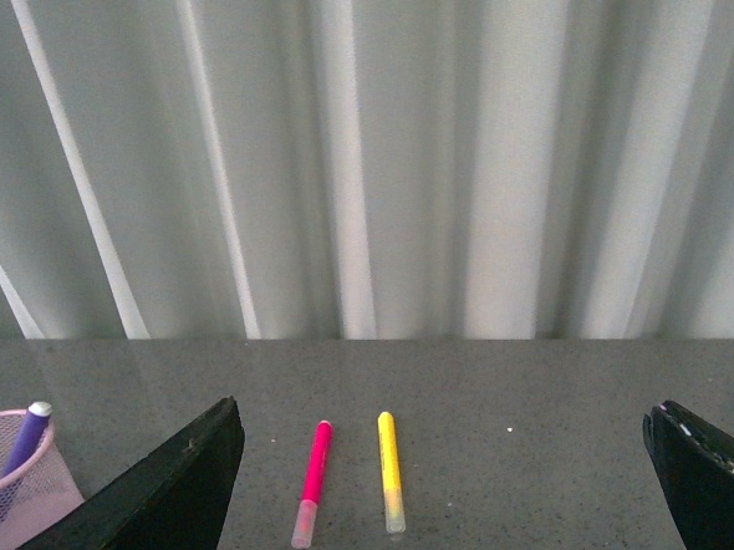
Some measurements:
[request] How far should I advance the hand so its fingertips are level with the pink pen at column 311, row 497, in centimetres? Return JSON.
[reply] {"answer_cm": 20.6}
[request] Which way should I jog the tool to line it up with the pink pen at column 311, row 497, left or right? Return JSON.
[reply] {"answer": "left"}
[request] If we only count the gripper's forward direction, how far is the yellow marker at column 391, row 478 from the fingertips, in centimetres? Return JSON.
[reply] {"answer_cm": 22.5}
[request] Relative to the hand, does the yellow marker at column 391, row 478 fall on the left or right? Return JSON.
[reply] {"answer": "left"}
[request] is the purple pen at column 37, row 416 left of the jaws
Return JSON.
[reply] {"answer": true}
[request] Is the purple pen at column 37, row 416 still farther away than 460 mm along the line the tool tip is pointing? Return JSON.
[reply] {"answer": false}
